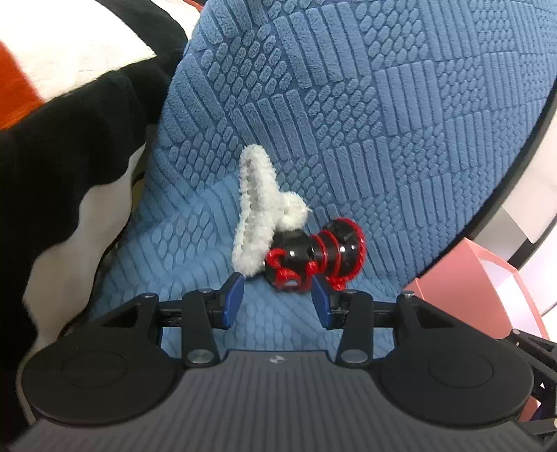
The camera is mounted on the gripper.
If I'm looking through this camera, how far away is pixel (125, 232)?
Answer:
approx. 20.2 cm
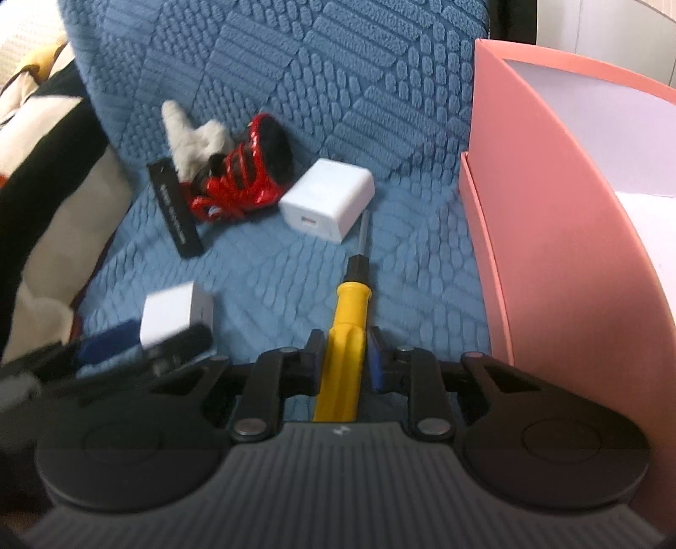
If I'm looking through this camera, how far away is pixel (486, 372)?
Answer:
approx. 7.6 cm
